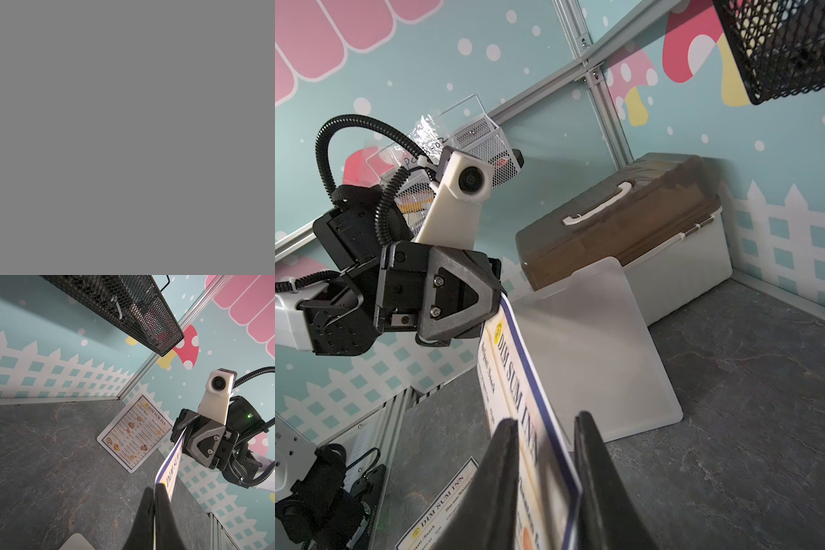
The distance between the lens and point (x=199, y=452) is 20.2 cm.
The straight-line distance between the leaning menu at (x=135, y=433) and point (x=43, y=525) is 30.0 cm.
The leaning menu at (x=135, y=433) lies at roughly 52.0 cm from the camera.
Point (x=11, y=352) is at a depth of 36.4 cm.
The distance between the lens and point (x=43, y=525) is 30.7 cm.
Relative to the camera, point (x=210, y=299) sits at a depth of 65.5 cm.
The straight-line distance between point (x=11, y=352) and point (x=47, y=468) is 25.4 cm.
